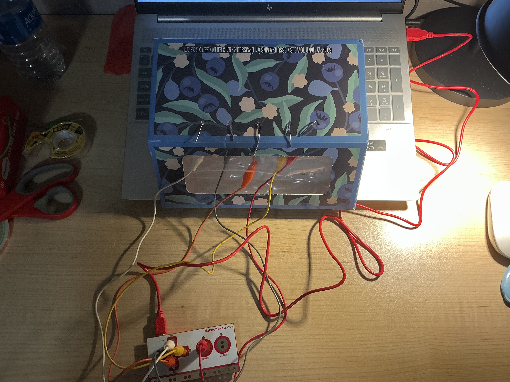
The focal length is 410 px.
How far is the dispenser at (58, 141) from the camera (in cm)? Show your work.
Opposite edges: (26, 141), (85, 140)
Physical size ≈ 7.7 cm
Apparent size = √((85 − 26)² + (141 − 140)²) = 59 px
Depth = focal length × physical size / apparent size = 410 × 7.7 / 59 = 53.5 cm
